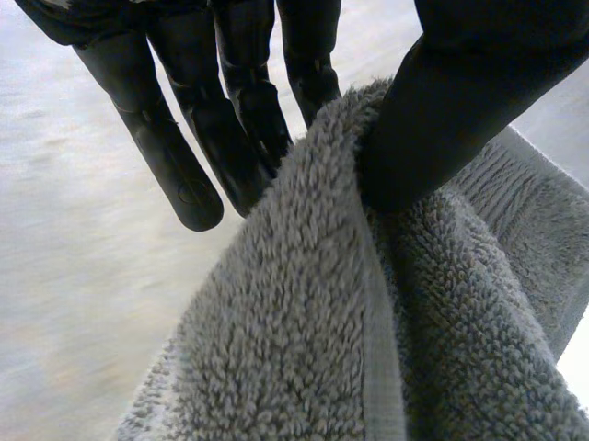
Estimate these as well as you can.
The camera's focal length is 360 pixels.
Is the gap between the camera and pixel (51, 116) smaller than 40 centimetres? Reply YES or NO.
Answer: NO
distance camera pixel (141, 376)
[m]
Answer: About 0.547 metres from the camera.
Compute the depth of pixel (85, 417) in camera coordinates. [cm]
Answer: Looks like 51.7 centimetres.
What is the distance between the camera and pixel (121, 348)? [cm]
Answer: Around 55.1 centimetres.
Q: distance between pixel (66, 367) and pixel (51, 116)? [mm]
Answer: Roughly 419 millimetres.
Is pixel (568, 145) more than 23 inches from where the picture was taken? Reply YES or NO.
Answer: YES
